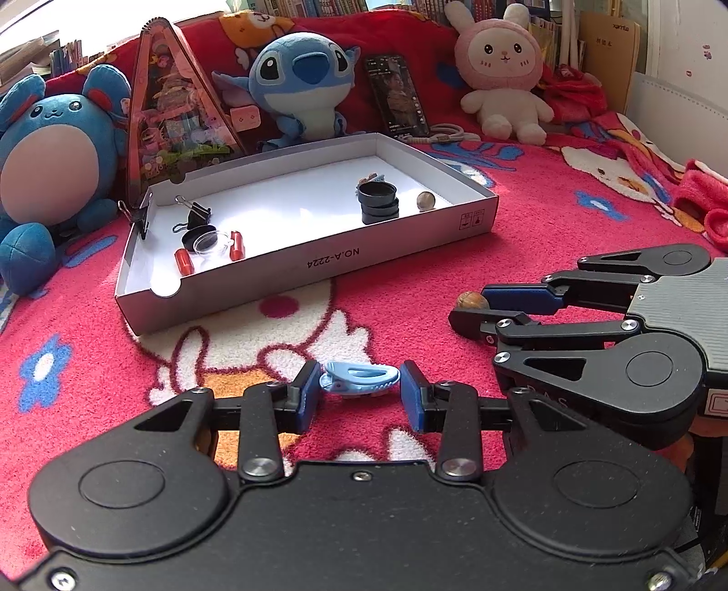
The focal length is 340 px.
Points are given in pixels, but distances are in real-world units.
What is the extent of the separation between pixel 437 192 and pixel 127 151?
1.265 ft

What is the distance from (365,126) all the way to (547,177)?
29.9 cm

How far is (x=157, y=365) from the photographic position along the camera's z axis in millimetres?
176

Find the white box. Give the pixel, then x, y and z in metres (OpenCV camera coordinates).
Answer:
(310, 273), at (-0.034, -0.009, 0.225)

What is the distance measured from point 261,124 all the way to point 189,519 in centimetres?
47.6

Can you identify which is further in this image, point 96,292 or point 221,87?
point 221,87

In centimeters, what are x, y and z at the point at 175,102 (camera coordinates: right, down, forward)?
(-23.8, -23.5, 33.9)

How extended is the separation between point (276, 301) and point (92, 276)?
205 mm

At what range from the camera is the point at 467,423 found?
0.078 meters

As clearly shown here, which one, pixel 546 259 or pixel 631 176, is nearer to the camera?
pixel 546 259

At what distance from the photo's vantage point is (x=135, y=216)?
0.259 meters

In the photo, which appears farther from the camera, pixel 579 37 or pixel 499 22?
pixel 579 37

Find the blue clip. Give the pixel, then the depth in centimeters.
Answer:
(360,378), 15.3 centimeters

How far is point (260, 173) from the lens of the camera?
0.383 m

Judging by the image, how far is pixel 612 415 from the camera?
3.08 inches

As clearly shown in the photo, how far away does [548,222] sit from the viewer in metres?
0.290

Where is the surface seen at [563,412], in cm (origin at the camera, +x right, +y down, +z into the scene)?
(5.6, 3.5, 7.8)

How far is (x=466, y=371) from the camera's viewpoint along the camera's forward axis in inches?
6.92

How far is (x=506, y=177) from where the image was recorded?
0.378m
